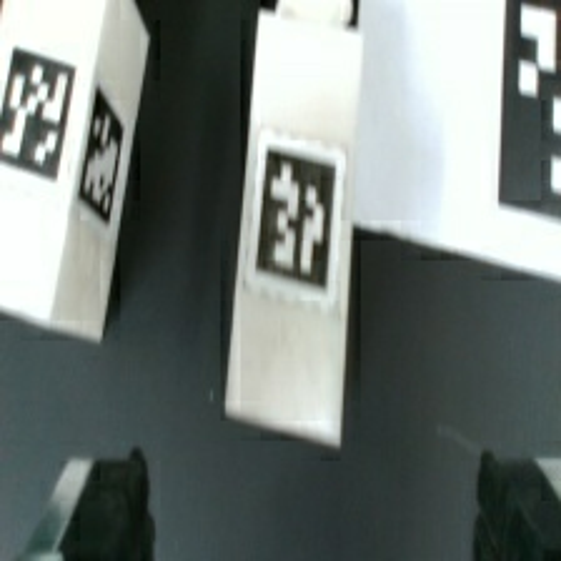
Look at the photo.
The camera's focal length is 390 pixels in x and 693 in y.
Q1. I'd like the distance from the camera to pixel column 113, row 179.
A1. 135 millimetres

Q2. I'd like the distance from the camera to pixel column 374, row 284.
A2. 138 millimetres

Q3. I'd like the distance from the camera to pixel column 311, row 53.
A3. 115 millimetres

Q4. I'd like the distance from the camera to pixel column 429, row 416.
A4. 133 millimetres

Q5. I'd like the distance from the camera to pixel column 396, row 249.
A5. 139 millimetres

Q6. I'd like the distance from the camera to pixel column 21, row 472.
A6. 135 millimetres

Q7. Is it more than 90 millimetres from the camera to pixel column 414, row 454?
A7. yes

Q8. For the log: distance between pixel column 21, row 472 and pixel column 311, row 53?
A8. 124 millimetres

